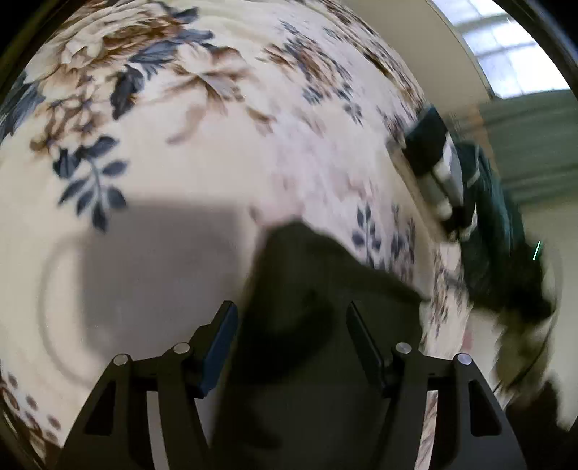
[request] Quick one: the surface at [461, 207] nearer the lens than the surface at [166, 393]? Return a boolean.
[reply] false
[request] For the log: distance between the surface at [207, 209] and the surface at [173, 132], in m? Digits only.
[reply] 0.062
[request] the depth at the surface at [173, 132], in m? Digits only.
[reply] 0.121
